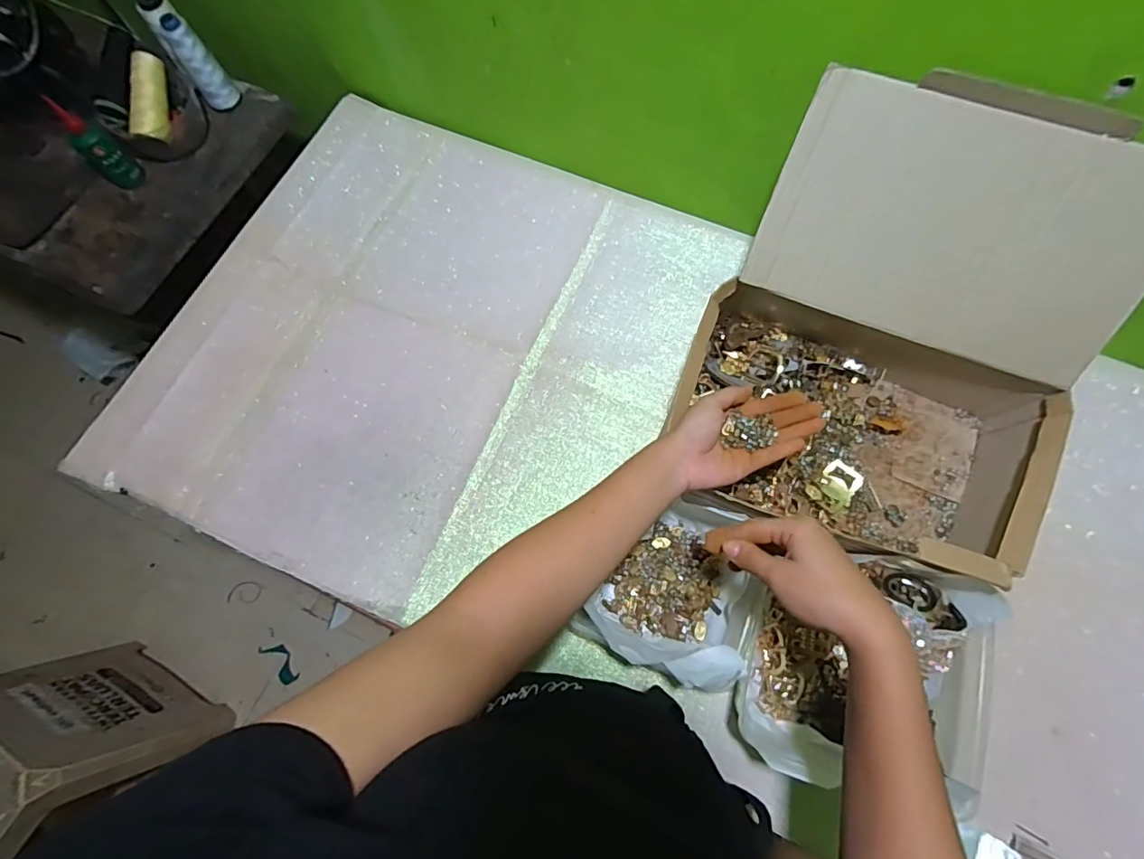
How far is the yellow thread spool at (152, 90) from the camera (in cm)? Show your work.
Edge pixels: (152, 53), (150, 138)
True size ≈ 11.4 cm
Apparent size = √((152 - 150)² + (138 - 53)²) = 85 px
Focal length ≈ 510 px
Depth = focal length × true size / apparent size = 510 × 11.4 / 85 = 68.4 cm
